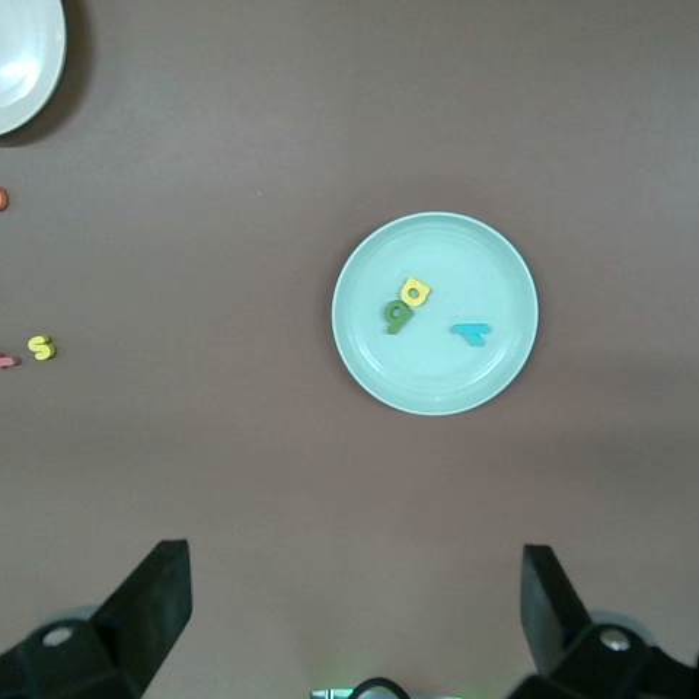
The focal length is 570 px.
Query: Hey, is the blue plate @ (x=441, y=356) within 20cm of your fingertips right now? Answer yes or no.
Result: No.
